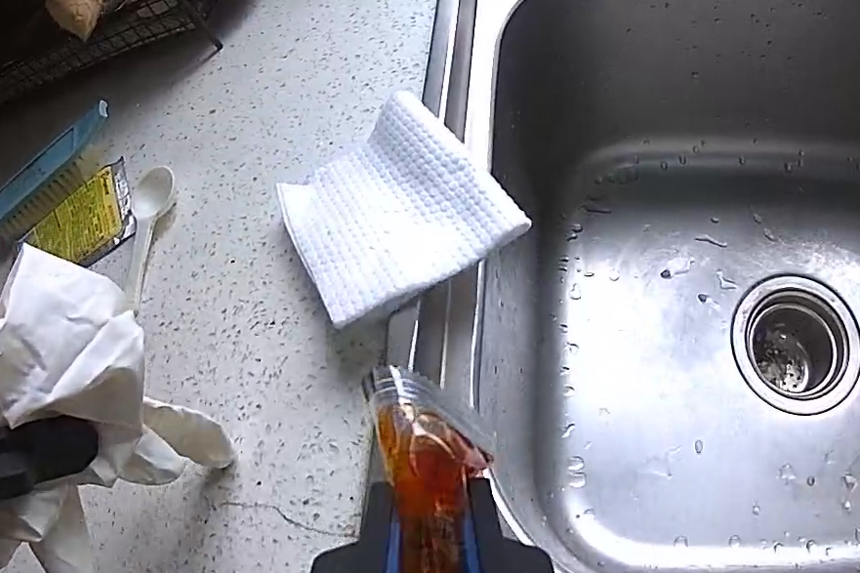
the white cloth at (x=404, y=210) distance from viewpoint	22.8 centimeters
the white cloth at (x=404, y=210) - width	7.7 centimeters
